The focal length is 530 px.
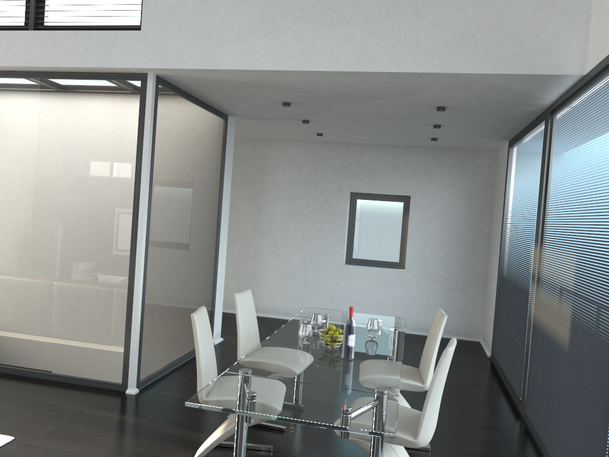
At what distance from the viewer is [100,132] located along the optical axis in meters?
4.51

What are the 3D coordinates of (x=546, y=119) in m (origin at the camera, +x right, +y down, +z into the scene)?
(2.11, -0.95, 4.59)

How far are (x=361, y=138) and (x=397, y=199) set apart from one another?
3.96 feet

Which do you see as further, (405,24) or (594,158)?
(405,24)

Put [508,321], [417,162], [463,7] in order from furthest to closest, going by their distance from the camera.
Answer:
[417,162], [508,321], [463,7]

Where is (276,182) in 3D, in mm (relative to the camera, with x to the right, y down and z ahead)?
(-432, -695, 8061)

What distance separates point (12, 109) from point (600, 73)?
4.67 m

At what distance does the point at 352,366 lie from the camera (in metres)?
3.15

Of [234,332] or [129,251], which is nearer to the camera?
[129,251]

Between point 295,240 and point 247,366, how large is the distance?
507 centimetres

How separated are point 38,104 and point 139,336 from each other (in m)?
2.22

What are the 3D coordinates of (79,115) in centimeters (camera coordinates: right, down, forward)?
(-194, -98, 455)

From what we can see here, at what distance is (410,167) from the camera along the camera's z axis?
764 centimetres

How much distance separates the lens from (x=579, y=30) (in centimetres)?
358

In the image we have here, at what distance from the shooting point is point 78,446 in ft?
11.3

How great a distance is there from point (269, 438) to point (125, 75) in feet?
10.3

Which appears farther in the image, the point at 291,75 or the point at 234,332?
the point at 234,332

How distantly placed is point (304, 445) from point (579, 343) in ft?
6.38

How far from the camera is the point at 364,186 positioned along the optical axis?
7.78 meters

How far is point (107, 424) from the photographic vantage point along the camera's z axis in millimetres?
3818

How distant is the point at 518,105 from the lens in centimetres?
461

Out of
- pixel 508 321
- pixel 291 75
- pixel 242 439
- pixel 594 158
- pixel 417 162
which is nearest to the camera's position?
pixel 242 439

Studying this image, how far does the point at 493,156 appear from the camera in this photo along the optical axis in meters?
7.41
